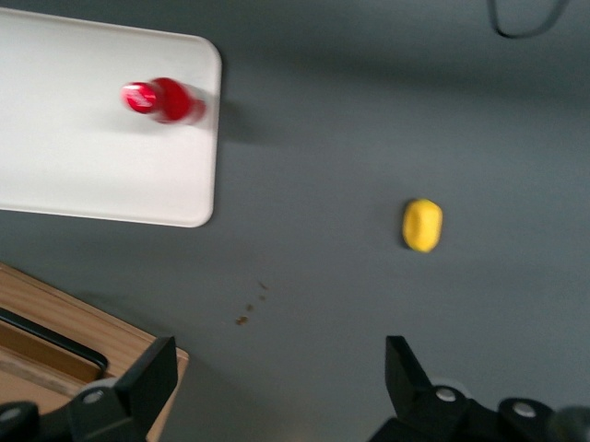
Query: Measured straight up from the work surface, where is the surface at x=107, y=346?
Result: 72 mm
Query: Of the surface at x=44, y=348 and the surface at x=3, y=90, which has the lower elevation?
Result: The surface at x=3, y=90
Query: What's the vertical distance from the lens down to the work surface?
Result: 538 mm
